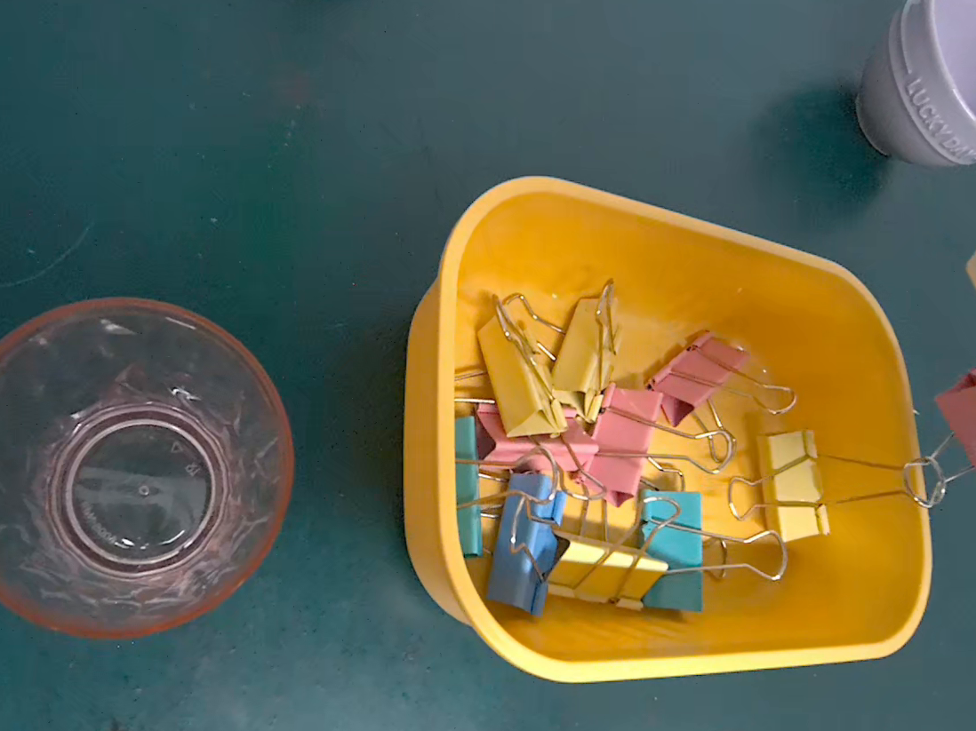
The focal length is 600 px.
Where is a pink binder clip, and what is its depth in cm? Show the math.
Location: (572, 448)
Edges: (478, 434), (599, 444)
Span in pixels = √((599 - 478)² + (444 - 434)²) = 121 px
Physical span ≈ 5.3 cm
Depth = focal length × physical span / span in pixels = 600 × 5.3 / 121 = 26.3 cm
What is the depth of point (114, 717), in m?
0.192
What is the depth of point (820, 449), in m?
0.308
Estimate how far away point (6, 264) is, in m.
0.202
